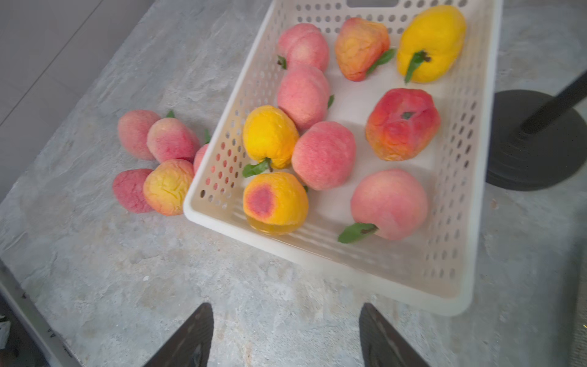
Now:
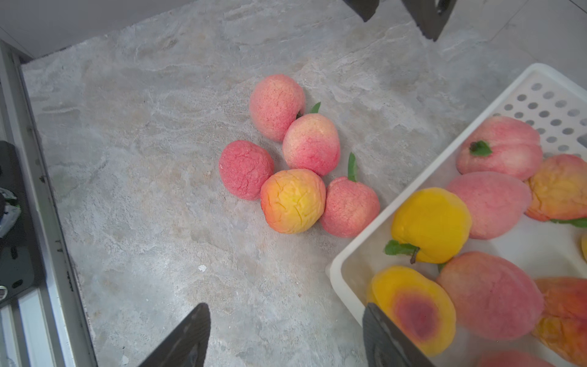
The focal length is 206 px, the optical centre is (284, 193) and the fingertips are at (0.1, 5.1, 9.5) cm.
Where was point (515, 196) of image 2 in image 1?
[299, 76]
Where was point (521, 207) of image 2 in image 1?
[307, 80]
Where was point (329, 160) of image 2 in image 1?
[181, 143]
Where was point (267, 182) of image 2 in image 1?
[143, 186]
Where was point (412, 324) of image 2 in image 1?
[260, 208]
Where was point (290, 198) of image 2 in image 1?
[156, 185]
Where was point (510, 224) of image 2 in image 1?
[313, 97]
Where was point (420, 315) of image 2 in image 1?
[262, 198]
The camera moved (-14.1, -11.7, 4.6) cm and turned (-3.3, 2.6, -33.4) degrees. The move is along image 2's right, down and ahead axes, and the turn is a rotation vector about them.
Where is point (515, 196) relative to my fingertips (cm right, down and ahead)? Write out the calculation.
In image 1: (299, 76)
Lens distortion: small
Without the rotation = (299, 76) rotated by (3.3, -2.6, 33.4) degrees = (357, 88)
Disparity in x = 357 - 515 = -158 px
Pixels from centre = 357 - 284 = 73 px
Depth = (focal length × move right - pixels from centre × move ahead) / disparity = (206 × (-14.1) - 73 × 4.6) / (-158) = (-2904.6 - 335.8) / (-158) = -3240.4 / (-158) = 20.5 cm
Right of the camera = (x - centre x) × depth / focal length = (515 - 284) × 20.5 / 206 = 23.0 cm
Down from the camera = (y - centre y) × depth / focal length = (196 - 193) × 20.5 / 206 = 0.3 cm
Offset = (right, down, depth) - fingertips = (23.0, 0.3, 20.5) - (0.1, 5.1, 9.5) = (22.9, -4.8, 11.0) cm
Between the fingers? no
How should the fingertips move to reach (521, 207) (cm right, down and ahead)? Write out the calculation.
In image 1: (307, 80)
Lens distortion: small
Without the rotation = (307, 80) rotated by (3.3, -2.6, 33.4) degrees = (361, 96)
Disparity in x = 361 - 521 = -160 px
Pixels from centre = 361 - 284 = 77 px
Depth = (focal length × move right - pixels from centre × move ahead) / disparity = (206 × (-14.1) - 77 × 4.6) / (-160) = (-2904.6 - 354.2) / (-160) = -3258.8 / (-160) = 20.4 cm
Right of the camera ≈ 23.5 cm
Down from the camera ≈ 1.2 cm
Offset = (right, down, depth) - fingertips = (23.5, 1.2, 20.4) - (0.1, 5.1, 9.5) = (23.4, -3.9, 10.9) cm
Between the fingers? no
